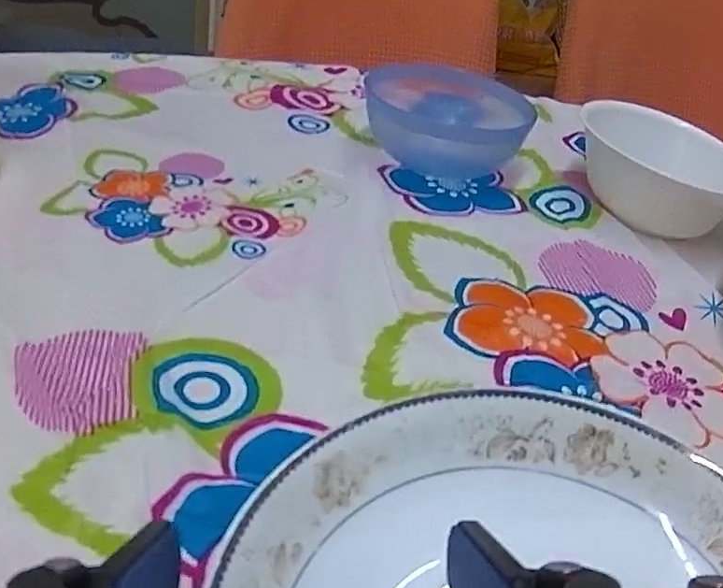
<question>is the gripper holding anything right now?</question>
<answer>nothing that I can see</answer>
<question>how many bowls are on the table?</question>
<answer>There are two bowls.</answer>
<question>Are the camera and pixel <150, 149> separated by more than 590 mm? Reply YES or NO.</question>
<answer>NO</answer>
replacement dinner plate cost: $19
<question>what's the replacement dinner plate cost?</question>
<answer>$19</answer>
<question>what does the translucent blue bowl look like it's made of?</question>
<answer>It looks like plastic.</answer>
